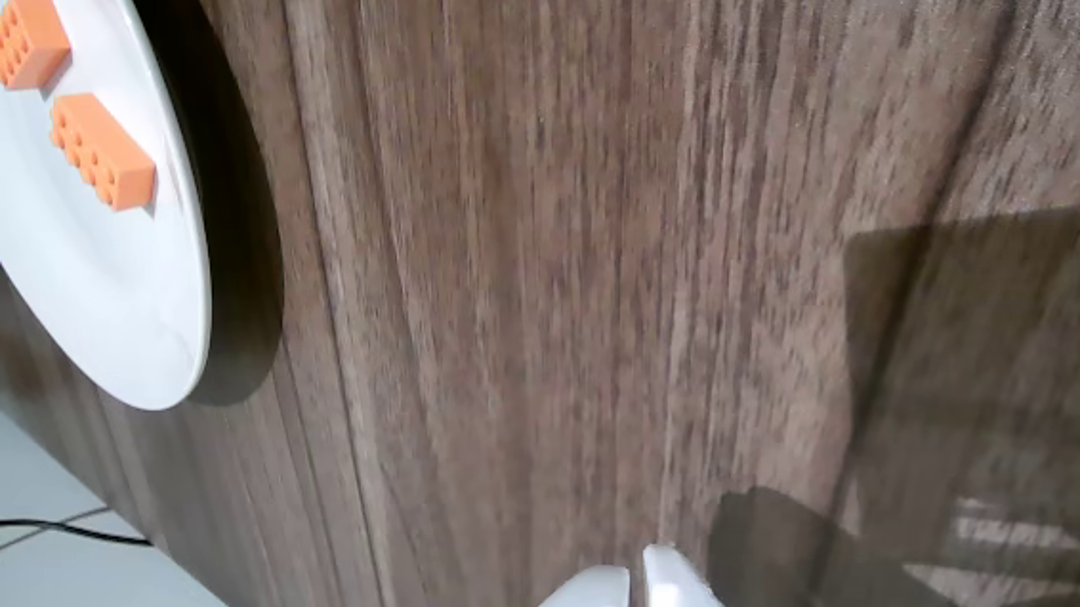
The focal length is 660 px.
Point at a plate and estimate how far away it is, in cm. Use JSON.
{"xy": [134, 346], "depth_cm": 25.0}
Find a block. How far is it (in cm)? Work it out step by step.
Position in the image: (105, 151)
Endpoints: (55, 100), (149, 206)
Size in pixels = sqrt((149 - 55)^2 + (206 - 100)^2) = 142 px
True size ≈ 4.3 cm
Depth = focal length * true size / size in pixels = 660 * 4.3 / 142 = 20.0 cm
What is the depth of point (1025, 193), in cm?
8.7
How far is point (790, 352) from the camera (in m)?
0.11
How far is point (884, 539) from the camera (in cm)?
11.7
